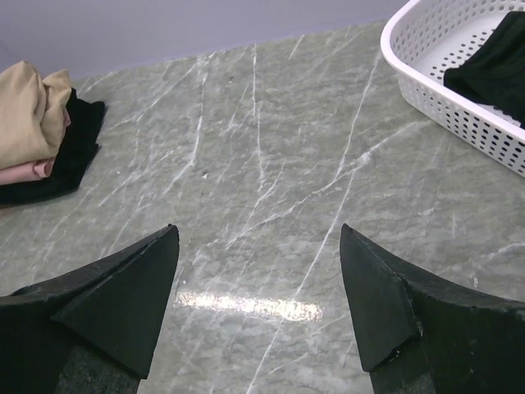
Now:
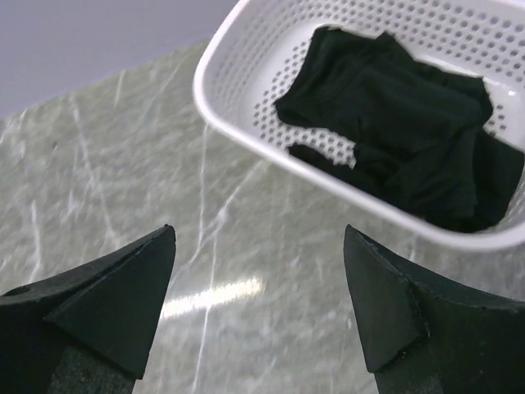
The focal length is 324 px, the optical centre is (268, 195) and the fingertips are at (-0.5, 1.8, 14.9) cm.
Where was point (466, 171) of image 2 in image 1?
out of view
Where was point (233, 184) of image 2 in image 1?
[382, 135]
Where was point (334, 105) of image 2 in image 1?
[508, 83]
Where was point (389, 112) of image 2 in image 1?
out of view
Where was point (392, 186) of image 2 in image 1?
out of view
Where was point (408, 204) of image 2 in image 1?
out of view
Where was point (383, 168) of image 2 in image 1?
out of view
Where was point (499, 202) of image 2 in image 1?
out of view
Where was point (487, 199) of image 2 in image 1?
out of view
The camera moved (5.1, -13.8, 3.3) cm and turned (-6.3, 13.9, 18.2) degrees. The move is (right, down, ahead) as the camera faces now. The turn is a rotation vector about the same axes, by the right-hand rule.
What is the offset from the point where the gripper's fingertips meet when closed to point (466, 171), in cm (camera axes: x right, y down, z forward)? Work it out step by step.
Same point in image 1: out of view, so can't triangulate
Depth: about 25.2 cm
Right of the camera: about 15.6 cm
Down from the camera: about -1.9 cm
From the fingertips = (right, down, depth) - fingertips = (15.6, -1.9, 25.2) - (-0.5, 1.8, 14.9) = (16.1, -3.7, 10.3) cm
Is that point where the fingertips would close? no
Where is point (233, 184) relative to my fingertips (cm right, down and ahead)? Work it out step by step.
Same point in image 1: (382, 135)
Lens distortion: small
Corrected for the turn = (382, 135) rotated by (6.3, -13.9, -18.2) degrees = (273, 81)
Shift in y = 81 - 184 = -103 px
Pixels from centre = 81 - 195 = -114 px
Depth = (focal length * move down - pixels from centre * move ahead) / shift = (324 * (-13.8) - (-114) * 3.3) / (-103) = (-4471.2 - (-376.2)) / (-103) = -4095 / (-103) = 39.8 cm
Right of the camera = (x - centre x) * depth / focal length = (233 - 268) * 39.8 / 324 = -4.3 cm
Down from the camera = (y - centre y) * depth / focal length = (184 - 195) * 39.8 / 324 = -1.4 cm
From the fingertips = (right, down, depth) - fingertips = (-4.3, -1.4, 39.8) - (-0.5, 1.8, 14.9) = (-3.8, -3.2, 24.9) cm
Is that point where the fingertips would close? no
